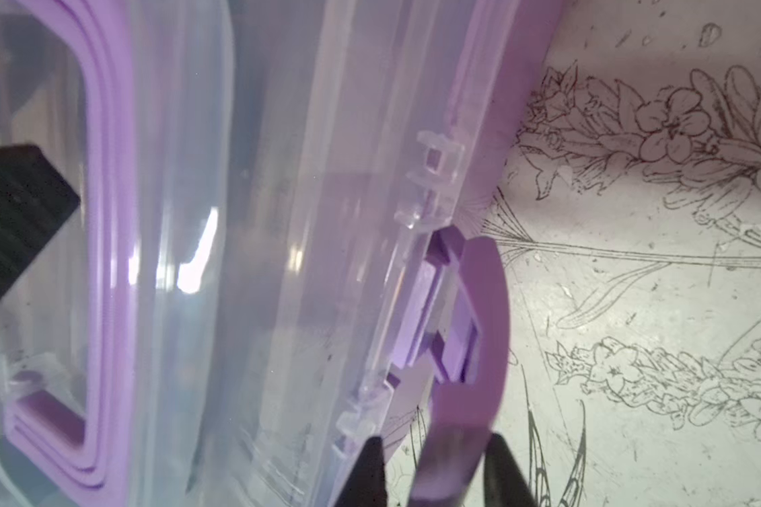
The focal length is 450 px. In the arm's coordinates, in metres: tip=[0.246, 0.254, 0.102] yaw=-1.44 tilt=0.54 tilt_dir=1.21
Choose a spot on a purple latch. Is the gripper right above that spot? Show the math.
Purple latch: pixel (467, 357)
Where the gripper would land: (434, 464)
Gap right in the image ~ 0.002 m
Gap up in the image ~ 0.019 m
Image right, in the arm's axes = (cos(yaw), sin(yaw)) = (cos(-1.44), sin(-1.44)) = (0.130, -0.991)
Image up, in the arm's axes = (-sin(yaw), cos(yaw)) = (0.991, 0.130)
Move = gap right * image right + gap up * image up = 0.002 * (0.130, -0.991) + 0.019 * (0.991, 0.130) = (0.019, 0.000) m
Target = tip + move = (0.246, 0.254) + (0.019, 0.000) = (0.265, 0.254) m
Distance to move = sqrt(0.019**2 + 0.000**2) = 0.019 m
Lined up (within 0.02 m)? 0.019 < 0.02, so yes
